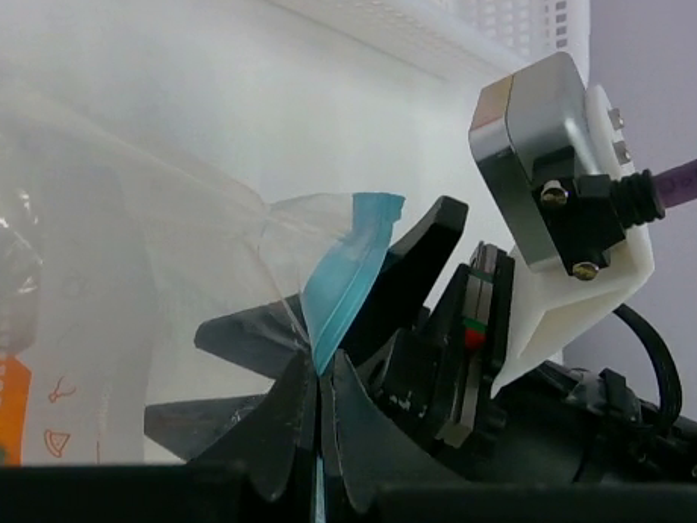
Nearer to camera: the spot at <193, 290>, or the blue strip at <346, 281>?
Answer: the blue strip at <346, 281>
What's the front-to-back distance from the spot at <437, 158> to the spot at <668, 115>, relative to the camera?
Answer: approximately 15.4 centimetres
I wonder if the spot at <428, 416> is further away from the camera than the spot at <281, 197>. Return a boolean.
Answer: false
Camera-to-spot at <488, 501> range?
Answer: approximately 3.3 centimetres
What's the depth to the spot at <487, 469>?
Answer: approximately 16.9 centimetres
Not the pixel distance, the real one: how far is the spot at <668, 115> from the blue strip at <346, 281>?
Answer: approximately 64.4 centimetres
